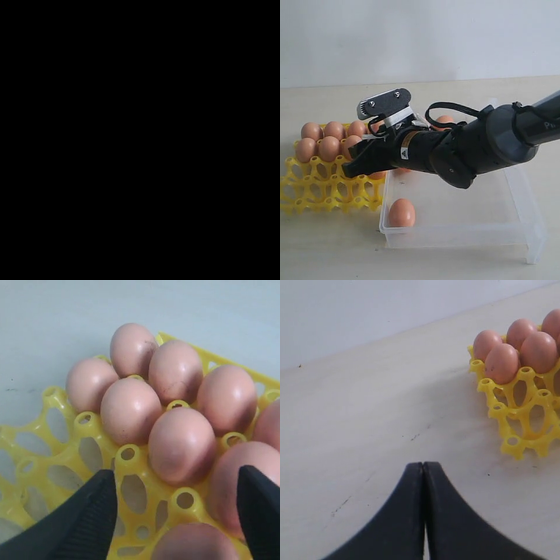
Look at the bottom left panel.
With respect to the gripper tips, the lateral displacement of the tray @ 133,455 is 2.6 centimeters left.
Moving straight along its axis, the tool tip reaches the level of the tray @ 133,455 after 5.9 centimeters.
